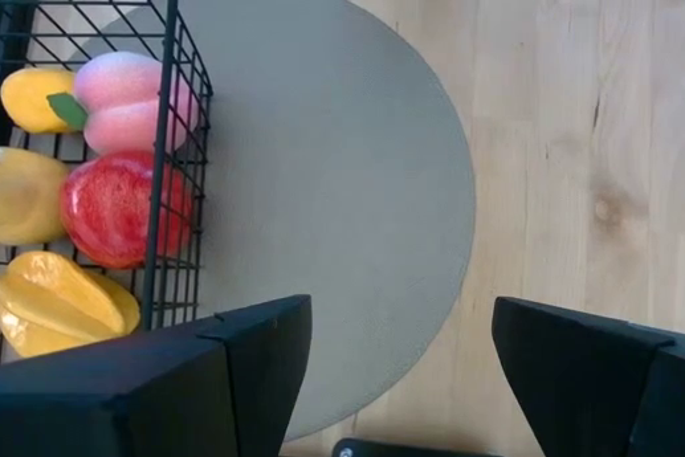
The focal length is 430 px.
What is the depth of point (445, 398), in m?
0.318
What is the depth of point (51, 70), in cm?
31.7
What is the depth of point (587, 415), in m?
0.075
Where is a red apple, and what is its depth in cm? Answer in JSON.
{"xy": [105, 194], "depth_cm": 27.9}
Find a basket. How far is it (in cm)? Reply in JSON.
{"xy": [5, 35], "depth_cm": 34.7}
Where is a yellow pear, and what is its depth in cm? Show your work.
Location: (1, 190)
Endpoints: (1, 242), (7, 147)
Size in the image = √((7 − 1)² + (242 − 147)²) = 95 px
Physical size ≈ 6.8 cm
Distance = focal length × physical size ÷ size in the image = 430 × 6.8 ÷ 95 = 30.8 cm
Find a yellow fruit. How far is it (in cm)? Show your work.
Location: (32, 84)
Endpoints: (34, 133), (38, 69)
Size in the image = √((38 − 34)² + (133 − 69)²) = 64 px
Physical size ≈ 4.7 cm
Distance = focal length × physical size ÷ size in the image = 430 × 4.7 ÷ 64 = 31.6 cm
